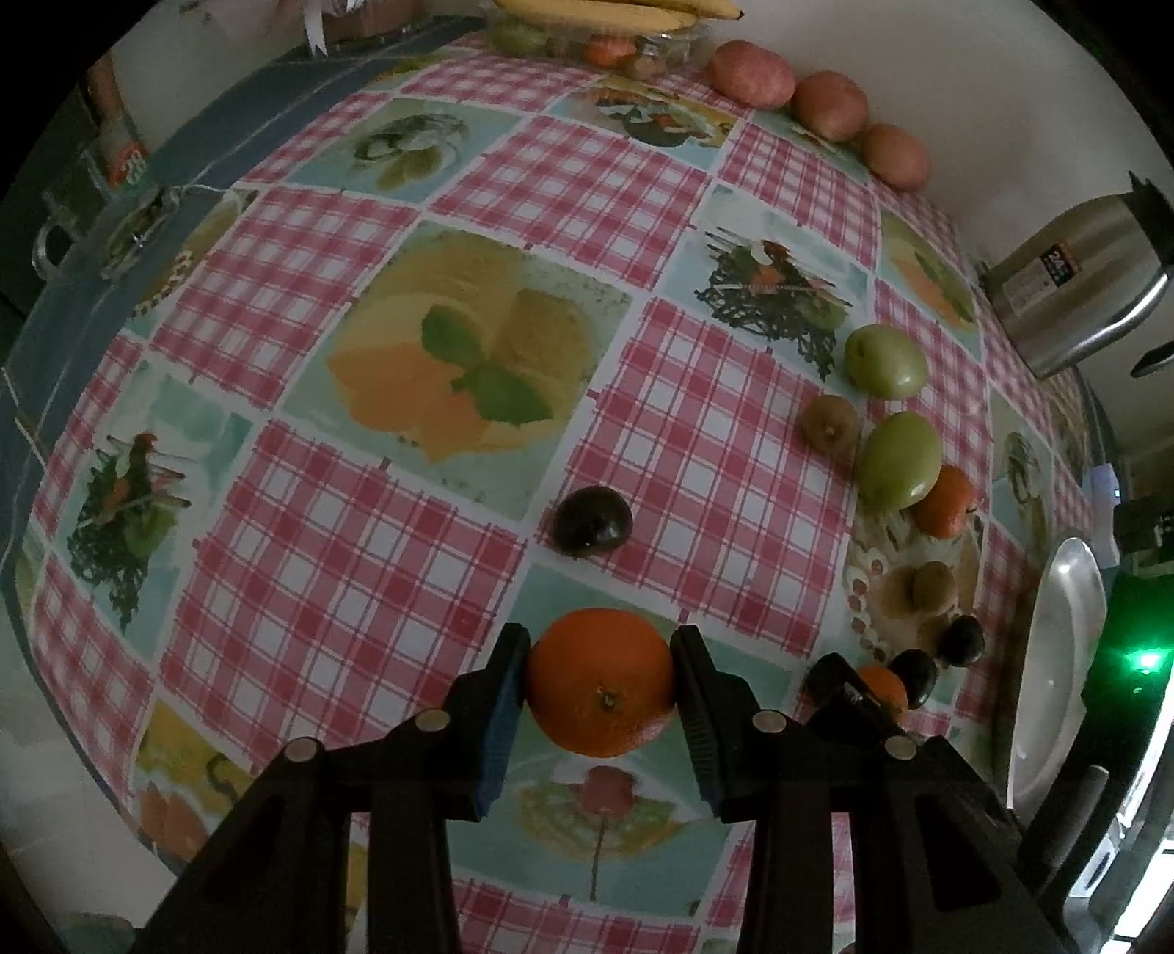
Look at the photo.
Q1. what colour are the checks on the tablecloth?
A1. red and white

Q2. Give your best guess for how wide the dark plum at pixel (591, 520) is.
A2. 2.9cm.

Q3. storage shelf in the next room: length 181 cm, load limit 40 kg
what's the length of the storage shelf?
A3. 181 cm

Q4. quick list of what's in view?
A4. A patterned tablecloth with assorted fruit on it, a metal jug, a shiny metal dish and a clear container with bananas on top.

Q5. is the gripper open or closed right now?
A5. The fingers are partly open, with a round orange fruit between them.

